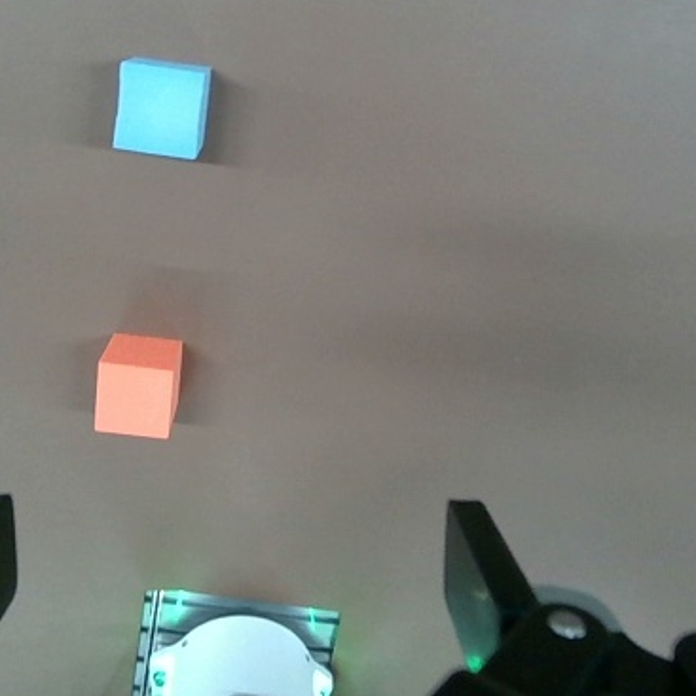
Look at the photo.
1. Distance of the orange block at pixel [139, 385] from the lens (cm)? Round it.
59 centimeters
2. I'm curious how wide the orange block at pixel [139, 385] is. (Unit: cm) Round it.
7 centimeters
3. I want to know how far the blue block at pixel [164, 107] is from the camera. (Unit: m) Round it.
0.52 meters
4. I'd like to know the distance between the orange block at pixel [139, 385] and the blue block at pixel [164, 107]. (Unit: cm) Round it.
22 centimeters
